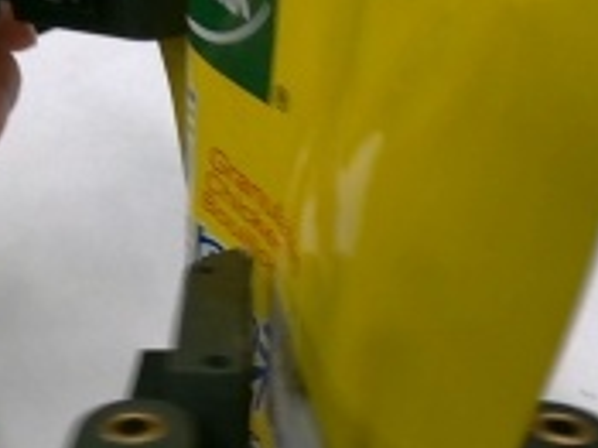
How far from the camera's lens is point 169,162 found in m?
0.35

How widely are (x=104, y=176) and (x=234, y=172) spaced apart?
0.823 feet

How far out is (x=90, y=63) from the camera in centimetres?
44.4

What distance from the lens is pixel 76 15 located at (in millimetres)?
159

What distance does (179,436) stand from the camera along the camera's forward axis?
6.8 cm

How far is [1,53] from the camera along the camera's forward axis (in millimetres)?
193

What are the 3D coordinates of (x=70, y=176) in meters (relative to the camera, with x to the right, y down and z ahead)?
(-0.112, -0.023, 0.359)

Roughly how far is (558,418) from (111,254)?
0.26m

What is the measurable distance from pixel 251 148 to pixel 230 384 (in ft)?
0.14

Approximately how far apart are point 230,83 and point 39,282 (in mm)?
223

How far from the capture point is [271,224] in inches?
4.35

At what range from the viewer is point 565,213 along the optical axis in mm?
54

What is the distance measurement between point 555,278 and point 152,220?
0.28 metres

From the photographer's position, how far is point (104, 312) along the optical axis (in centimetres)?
28.4

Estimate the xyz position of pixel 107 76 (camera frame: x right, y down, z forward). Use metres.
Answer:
(-0.111, -0.084, 0.429)

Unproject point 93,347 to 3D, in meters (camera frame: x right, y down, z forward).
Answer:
(-0.077, 0.046, 0.271)

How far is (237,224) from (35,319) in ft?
0.62

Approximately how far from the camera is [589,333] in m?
0.25
